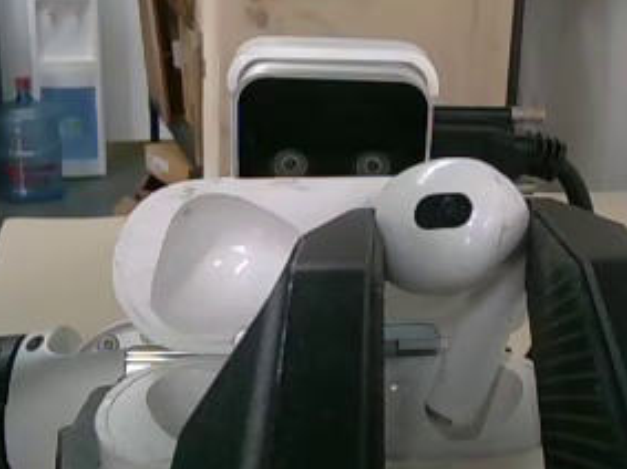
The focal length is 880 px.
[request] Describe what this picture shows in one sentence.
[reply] A black two-fingered gripper holds a white earbud above an open white case, with a device with a dark front panel, a cable and a blue water bottle in the background.
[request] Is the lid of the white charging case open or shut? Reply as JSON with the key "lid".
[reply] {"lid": "open"}
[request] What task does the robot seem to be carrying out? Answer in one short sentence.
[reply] The gripper is moving a white earbud into or out of its charging case.
[request] Estimate, in the real 3D scene, the distance from point <393, 153> to the earbud @ <450, 242>. A rough figure will do.
[reply] About 112 millimeters.
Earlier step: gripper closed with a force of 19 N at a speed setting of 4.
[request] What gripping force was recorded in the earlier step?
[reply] 19 N
